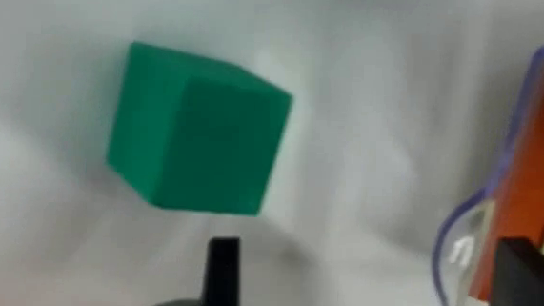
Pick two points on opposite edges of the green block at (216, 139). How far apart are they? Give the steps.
Real size ~ 3.9 cm
Edge pixels: (114, 116), (277, 154)
Apparent size = sqrt((277 - 114)**2 + (154 - 116)**2) = 167 px
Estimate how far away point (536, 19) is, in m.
0.225
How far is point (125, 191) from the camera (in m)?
0.175
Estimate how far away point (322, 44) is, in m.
0.187
